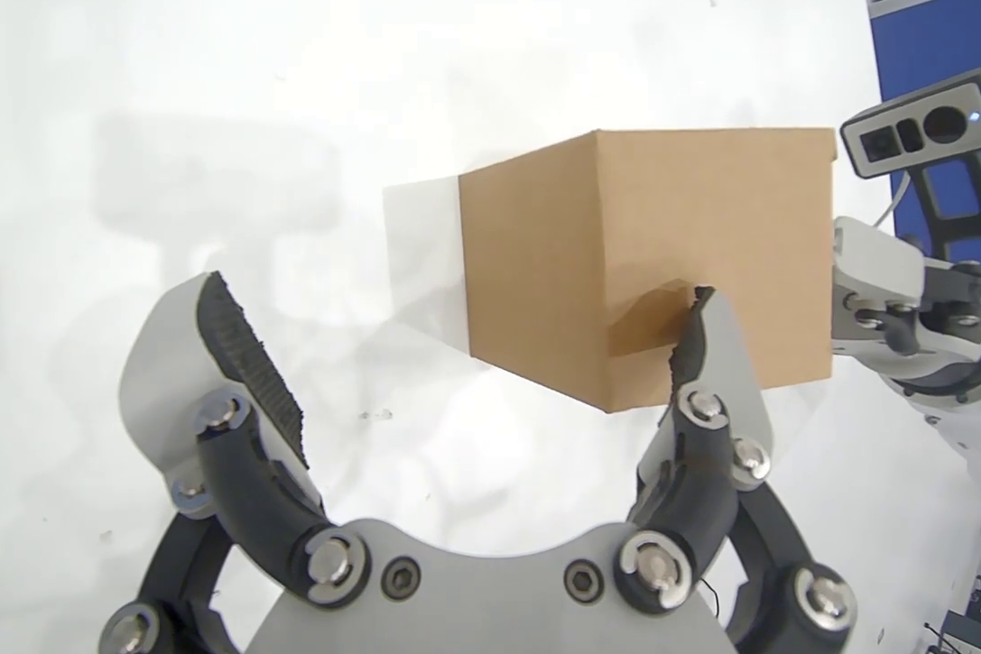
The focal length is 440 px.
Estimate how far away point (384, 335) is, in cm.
17.1
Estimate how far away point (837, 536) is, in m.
2.254
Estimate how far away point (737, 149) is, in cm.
11.9
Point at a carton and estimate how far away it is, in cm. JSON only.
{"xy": [691, 228], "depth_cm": 12.1}
